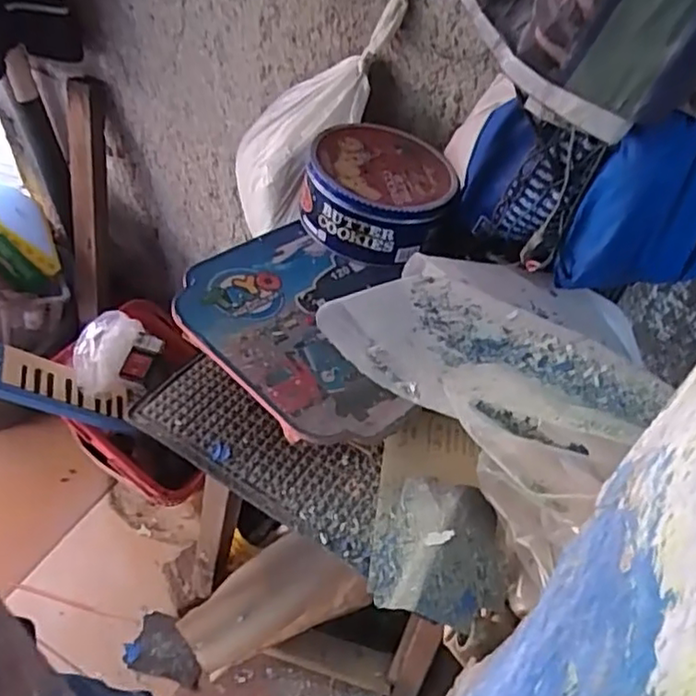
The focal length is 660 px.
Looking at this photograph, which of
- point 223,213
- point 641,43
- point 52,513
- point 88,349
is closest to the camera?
point 641,43

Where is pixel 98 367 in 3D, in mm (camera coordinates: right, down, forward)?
(-454, 37, 1214)

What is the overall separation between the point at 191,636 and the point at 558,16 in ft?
3.08

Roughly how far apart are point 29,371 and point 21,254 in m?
0.39

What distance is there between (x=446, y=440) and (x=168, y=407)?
1.082 ft

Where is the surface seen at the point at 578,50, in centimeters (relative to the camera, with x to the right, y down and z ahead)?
(20.1, -25.9, 57.9)

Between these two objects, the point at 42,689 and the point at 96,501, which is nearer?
the point at 42,689

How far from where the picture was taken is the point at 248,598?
1021 millimetres

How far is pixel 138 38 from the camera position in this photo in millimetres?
1141

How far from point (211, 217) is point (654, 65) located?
97.2cm

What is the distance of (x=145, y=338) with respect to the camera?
1.25 metres

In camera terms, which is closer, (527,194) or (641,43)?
(641,43)

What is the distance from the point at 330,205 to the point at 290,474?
0.32m

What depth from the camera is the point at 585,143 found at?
0.68 metres

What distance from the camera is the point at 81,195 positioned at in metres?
1.56

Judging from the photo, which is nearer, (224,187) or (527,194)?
(527,194)

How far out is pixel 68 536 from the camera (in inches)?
56.87

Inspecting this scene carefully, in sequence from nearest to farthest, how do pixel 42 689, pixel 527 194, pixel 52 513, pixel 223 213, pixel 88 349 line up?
pixel 42 689
pixel 527 194
pixel 88 349
pixel 223 213
pixel 52 513

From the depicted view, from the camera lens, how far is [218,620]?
3.308 feet

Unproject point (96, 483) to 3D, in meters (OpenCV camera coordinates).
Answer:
(-0.575, 0.311, 1.509)

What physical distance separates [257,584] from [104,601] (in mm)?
497

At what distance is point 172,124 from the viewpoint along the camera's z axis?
124.0 cm

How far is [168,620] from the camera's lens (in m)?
1.29
